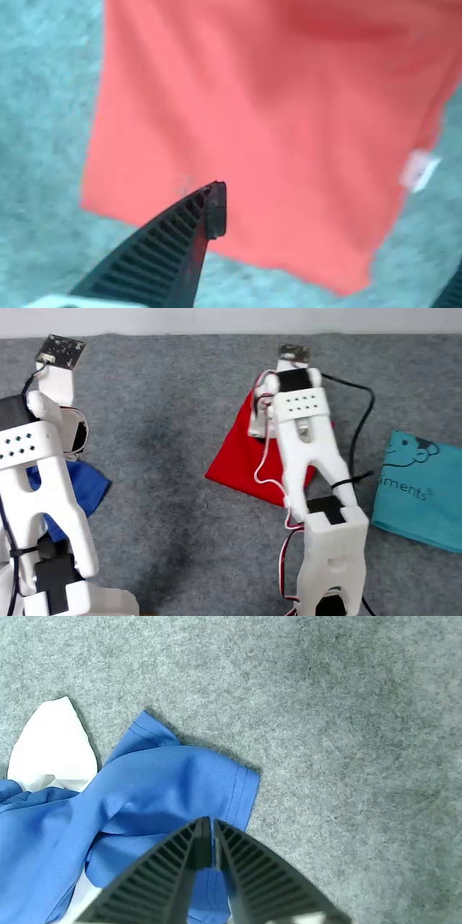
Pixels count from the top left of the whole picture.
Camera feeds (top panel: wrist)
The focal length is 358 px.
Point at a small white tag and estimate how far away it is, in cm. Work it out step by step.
Pixel: (418, 168)
Edge pixels: (406, 190), (429, 153)
Size in the image = √((429 − 406)² + (190 − 153)²) = 44 px
Real size ≈ 2.2 cm
Distance from the camera = focal length × real size / size in the image = 358 × 2.2 / 44 = 17.9 cm
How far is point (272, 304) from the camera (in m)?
0.219
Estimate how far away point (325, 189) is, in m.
0.192
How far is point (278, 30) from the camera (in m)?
0.169
